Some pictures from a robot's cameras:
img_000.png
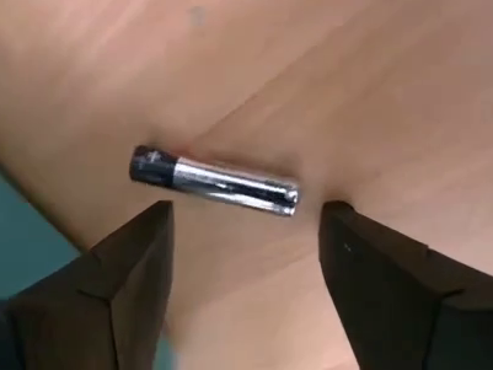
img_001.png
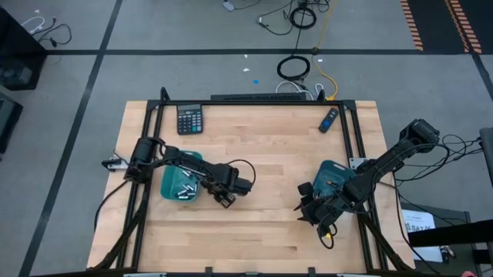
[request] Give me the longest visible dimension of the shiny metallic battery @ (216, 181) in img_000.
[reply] 44 millimeters.
